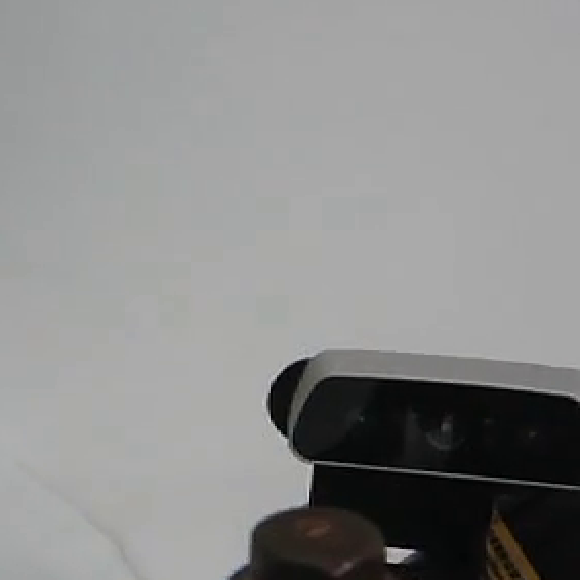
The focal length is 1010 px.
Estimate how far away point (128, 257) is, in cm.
63.7
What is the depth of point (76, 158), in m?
0.62
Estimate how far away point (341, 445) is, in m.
0.23
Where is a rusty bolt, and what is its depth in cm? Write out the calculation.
Pixel: (316, 558)
Edges: (251, 566), (386, 566)
Span in pixels = 386 - 251 = 135 px
True span ≈ 1.3 cm
Depth = focal length · true span / span in pixels = 1010 · 1.3 / 135 = 9.7 cm
